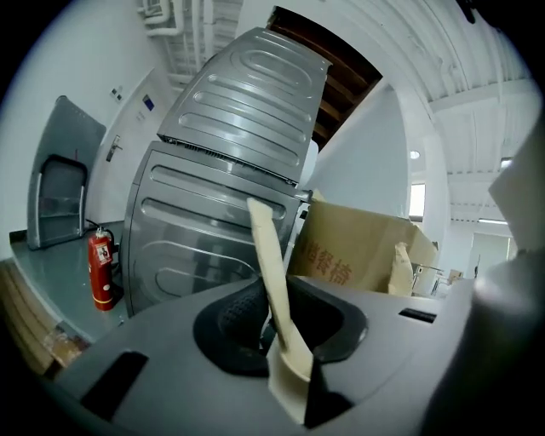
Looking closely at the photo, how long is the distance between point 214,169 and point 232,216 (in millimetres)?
137

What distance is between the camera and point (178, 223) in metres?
0.298

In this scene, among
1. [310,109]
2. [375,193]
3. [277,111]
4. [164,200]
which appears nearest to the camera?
[164,200]

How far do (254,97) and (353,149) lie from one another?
136.1cm

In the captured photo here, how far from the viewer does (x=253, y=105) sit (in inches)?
13.07

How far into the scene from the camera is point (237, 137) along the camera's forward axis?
32.9cm

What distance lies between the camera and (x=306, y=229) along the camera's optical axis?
0.650 metres

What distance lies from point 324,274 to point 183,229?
49.0cm

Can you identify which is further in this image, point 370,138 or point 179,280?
point 370,138

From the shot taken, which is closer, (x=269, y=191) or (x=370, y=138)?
(x=269, y=191)

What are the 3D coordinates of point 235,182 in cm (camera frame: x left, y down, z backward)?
(10.6, -9.1, -33.7)

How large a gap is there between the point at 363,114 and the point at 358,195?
43.29 inches

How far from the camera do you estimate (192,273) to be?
31.9cm

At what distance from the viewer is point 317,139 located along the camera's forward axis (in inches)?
59.92

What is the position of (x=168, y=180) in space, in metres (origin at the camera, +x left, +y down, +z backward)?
(0.284, -0.094, -0.280)

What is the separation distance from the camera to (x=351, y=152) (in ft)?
4.093

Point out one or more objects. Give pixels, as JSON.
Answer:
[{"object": "toothbrush", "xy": [272, 264]}]

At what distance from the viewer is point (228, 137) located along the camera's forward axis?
0.321 metres
